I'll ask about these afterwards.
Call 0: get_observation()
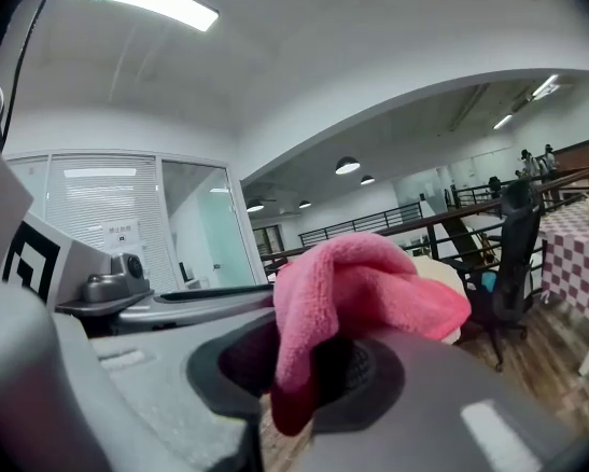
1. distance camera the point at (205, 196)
2.10 m.
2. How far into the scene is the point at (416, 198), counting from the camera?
6.26 m.
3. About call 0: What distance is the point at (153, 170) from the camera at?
1.40 m.
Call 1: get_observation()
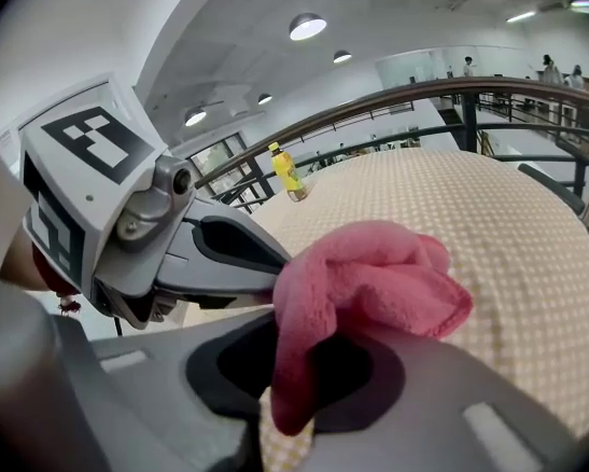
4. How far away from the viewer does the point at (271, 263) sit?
0.14 m.
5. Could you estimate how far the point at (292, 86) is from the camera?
4.76 m.
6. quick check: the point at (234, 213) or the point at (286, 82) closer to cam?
The point at (234, 213).
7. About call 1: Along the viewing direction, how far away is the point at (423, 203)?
0.29 m.
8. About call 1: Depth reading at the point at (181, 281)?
0.09 m.
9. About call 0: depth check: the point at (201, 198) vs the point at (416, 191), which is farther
The point at (416, 191).
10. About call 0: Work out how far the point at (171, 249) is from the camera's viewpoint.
1.47 m.
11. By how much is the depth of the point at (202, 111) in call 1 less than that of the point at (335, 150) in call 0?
2.42 m.
